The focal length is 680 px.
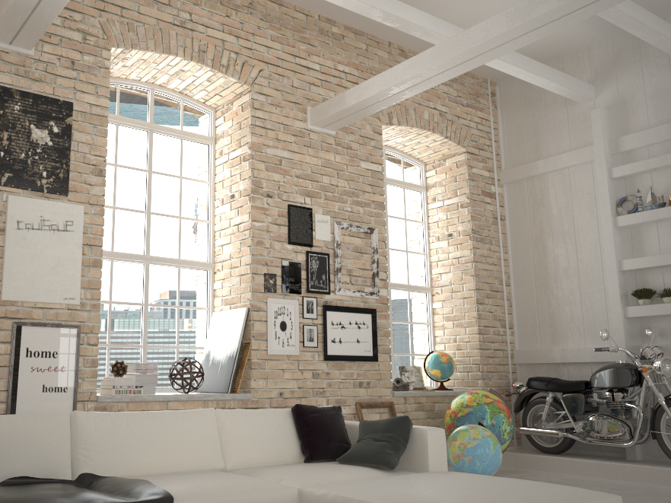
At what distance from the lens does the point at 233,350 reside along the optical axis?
5.96 m

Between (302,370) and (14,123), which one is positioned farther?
(302,370)

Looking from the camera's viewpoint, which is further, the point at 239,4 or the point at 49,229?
the point at 239,4

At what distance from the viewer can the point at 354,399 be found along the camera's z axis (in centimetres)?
673

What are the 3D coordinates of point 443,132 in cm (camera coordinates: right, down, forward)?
(127, -142, 831)

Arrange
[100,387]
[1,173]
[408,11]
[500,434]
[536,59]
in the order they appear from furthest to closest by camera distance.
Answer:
[536,59] > [500,434] > [408,11] > [100,387] > [1,173]

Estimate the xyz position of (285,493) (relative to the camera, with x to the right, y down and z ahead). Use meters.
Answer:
(-0.26, 1.24, 3.49)

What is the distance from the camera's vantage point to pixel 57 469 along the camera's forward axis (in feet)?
11.3

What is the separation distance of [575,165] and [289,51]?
143 inches

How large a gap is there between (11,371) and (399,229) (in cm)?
515

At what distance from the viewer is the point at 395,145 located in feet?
28.2

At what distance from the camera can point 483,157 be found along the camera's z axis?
8.76m

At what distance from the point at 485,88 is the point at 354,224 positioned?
317 centimetres

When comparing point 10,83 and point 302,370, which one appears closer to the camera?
point 10,83

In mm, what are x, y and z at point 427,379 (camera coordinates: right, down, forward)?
(1094, 1554, 8485)

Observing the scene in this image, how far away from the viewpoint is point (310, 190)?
267 inches

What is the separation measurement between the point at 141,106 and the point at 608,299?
17.6 ft

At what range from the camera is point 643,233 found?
25.0ft

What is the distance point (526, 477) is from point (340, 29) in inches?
199

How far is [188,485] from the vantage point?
130 inches

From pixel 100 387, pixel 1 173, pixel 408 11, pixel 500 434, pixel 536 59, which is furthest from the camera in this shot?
pixel 536 59

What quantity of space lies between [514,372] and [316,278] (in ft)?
10.5

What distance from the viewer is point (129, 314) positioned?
19.7 feet
